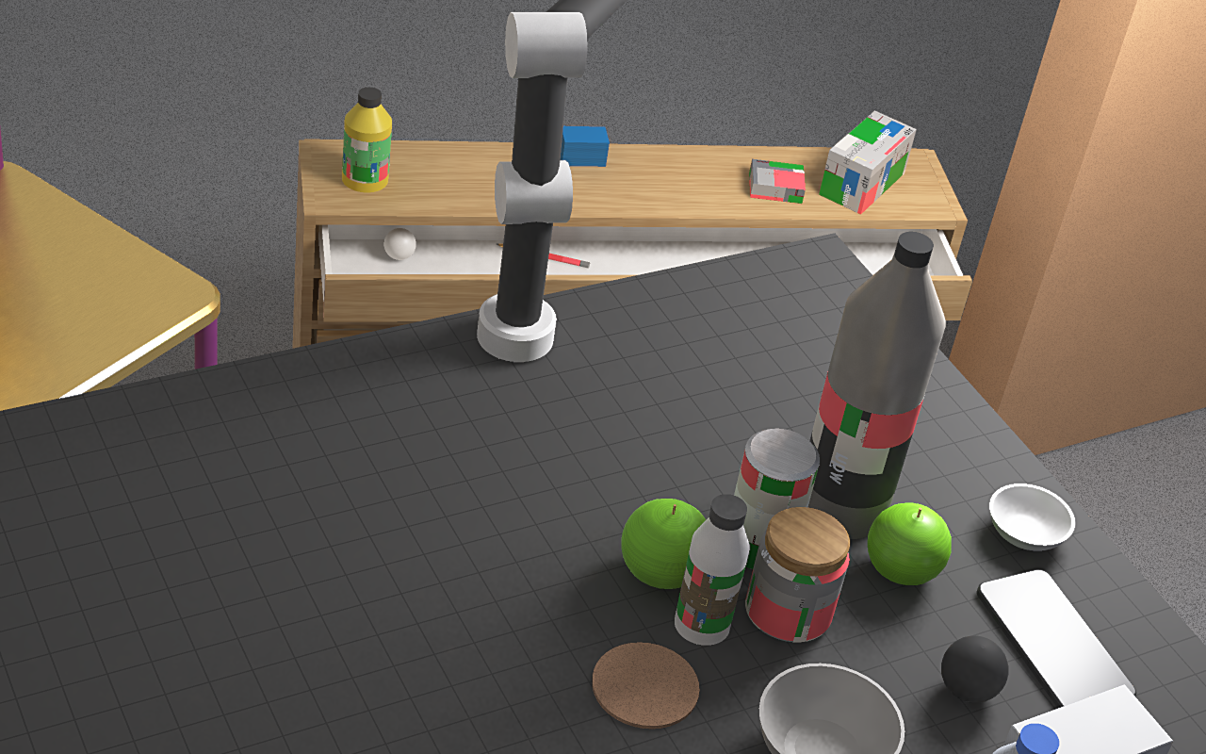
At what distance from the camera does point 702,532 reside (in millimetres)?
1662

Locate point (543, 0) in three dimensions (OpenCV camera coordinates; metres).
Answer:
(-0.119, -0.750, 3.974)

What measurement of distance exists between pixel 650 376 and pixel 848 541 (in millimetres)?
356

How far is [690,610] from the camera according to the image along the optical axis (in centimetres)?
170.3

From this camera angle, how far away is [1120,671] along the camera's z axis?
5.737 ft

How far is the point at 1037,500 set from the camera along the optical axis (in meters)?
1.894

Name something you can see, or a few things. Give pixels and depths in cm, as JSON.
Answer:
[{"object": "phone", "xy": [1051, 637], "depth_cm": 176.9}, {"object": "can", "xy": [774, 480], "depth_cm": 172.0}]

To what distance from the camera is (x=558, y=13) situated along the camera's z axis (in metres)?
1.792

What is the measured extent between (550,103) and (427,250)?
91.8 centimetres

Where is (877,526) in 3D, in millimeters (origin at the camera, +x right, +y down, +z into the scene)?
(246, 134, 1785)

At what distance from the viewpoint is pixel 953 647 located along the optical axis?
1.694m

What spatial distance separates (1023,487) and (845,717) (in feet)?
1.141

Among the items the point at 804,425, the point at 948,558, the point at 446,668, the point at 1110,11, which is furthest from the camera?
the point at 1110,11

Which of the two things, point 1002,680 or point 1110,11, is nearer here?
point 1002,680

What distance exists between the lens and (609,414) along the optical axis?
1.934 m

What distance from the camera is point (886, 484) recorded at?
1.809 metres

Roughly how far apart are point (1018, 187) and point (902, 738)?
137.7cm

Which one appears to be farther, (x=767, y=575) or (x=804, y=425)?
(x=804, y=425)
